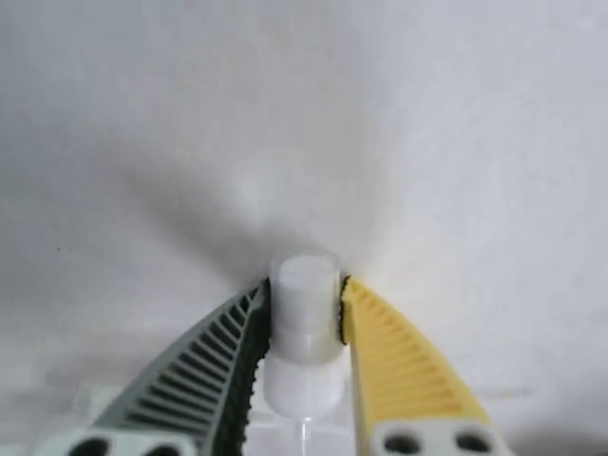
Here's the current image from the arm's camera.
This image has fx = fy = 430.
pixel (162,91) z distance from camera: 3.9 inches
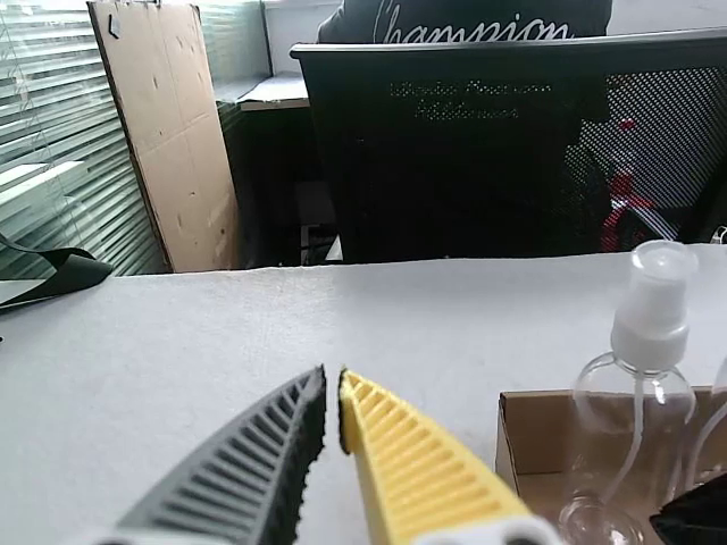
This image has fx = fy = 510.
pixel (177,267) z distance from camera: 52.2 inches
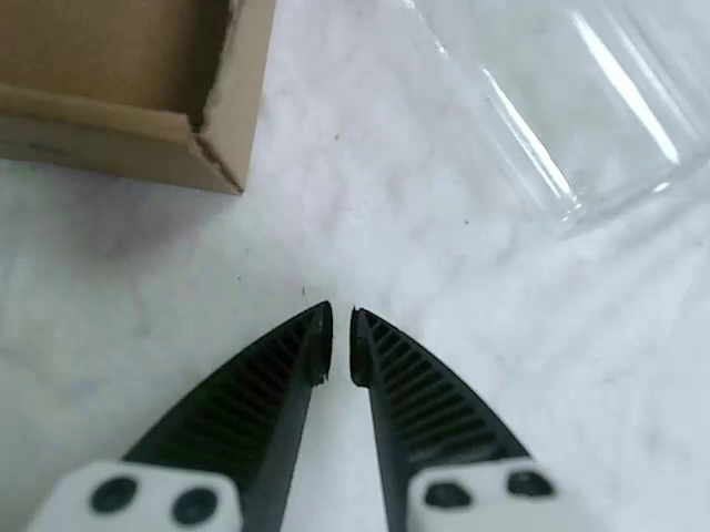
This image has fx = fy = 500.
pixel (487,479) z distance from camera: 3.1 inches
